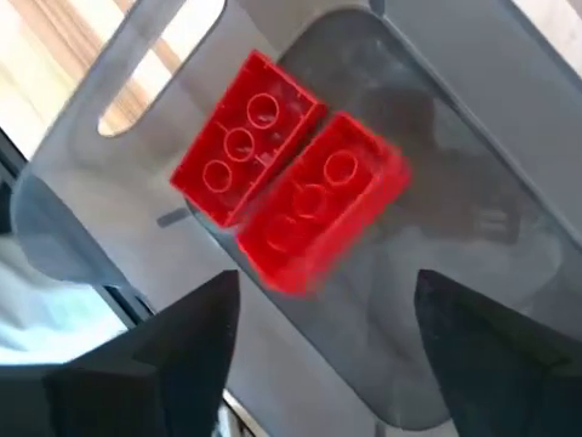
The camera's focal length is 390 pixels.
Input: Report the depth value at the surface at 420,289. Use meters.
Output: 0.102 m
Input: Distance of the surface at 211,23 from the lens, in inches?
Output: 6.6 in
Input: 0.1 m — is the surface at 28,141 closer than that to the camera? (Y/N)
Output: N
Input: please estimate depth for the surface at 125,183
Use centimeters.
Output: 20.3 cm
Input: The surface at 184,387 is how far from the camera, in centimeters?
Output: 6.6 cm
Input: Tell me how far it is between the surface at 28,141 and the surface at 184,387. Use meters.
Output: 0.201 m
